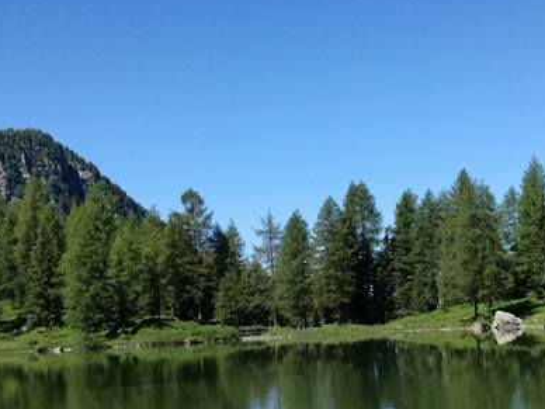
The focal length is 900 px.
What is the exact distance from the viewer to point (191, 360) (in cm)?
7712

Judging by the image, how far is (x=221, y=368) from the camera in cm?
6509

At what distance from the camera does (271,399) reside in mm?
43554

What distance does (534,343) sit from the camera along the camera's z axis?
240 feet

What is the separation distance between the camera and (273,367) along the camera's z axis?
64363 millimetres

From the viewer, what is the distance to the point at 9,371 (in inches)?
2879

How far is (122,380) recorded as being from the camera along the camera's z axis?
193 ft

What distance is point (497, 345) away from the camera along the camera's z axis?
75735 mm

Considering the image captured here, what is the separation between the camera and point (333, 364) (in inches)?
2538
